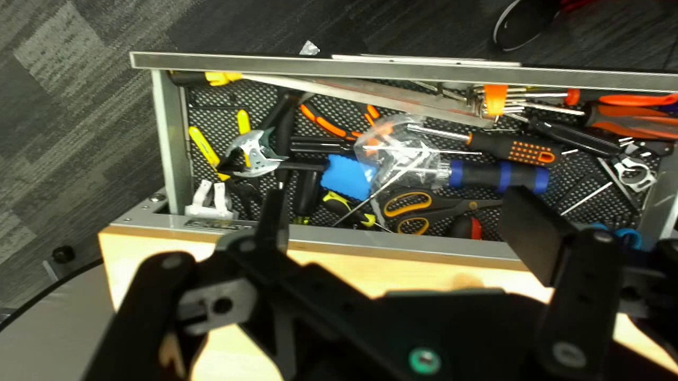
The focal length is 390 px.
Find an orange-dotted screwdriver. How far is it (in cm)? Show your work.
Location: (511, 148)
Edge pixels: (408, 127), (560, 156)
Size in pixels = sqrt((560 - 408)^2 + (156 - 127)^2) = 155 px
Real size ≈ 20.8 cm
Depth = focal length * real size / size in pixels = 390 * 20.8 / 155 = 52.3 cm
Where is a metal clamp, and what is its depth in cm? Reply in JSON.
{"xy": [253, 153], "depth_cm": 52.4}
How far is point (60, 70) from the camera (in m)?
1.34
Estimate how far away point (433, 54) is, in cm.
120.3
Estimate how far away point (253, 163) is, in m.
0.53
